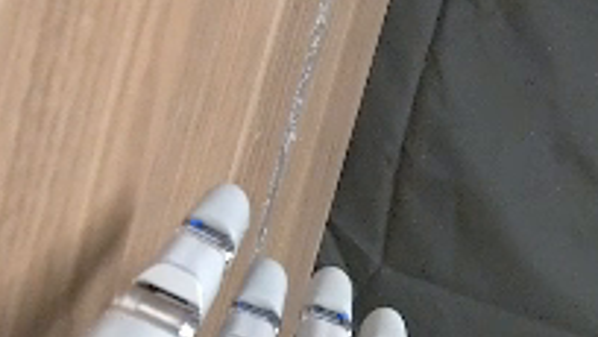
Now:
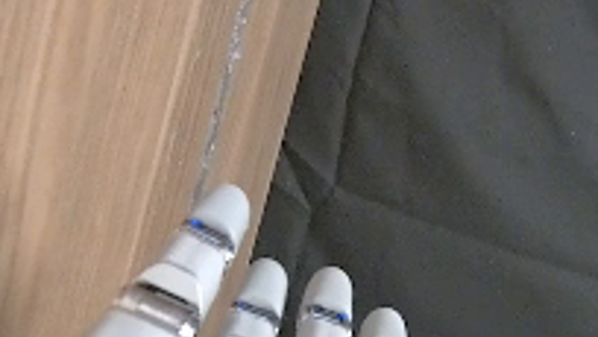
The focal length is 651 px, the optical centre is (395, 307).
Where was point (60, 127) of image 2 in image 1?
[115, 222]
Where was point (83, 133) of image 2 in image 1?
[139, 226]
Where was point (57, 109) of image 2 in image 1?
[113, 203]
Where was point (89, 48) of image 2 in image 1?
[150, 135]
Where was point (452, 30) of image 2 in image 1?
[501, 106]
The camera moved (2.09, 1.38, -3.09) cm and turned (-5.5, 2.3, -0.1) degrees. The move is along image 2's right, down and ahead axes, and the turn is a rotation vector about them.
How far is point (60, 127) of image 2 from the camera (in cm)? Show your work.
Same point in image 1: (115, 222)
Lens distortion: small, but non-square pixels can throw off triangulation
Depth ≈ 21.4 cm
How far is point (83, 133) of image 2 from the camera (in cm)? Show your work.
Same point in image 1: (139, 226)
Lens distortion: small, but non-square pixels can throw off triangulation
Depth ≈ 23.0 cm
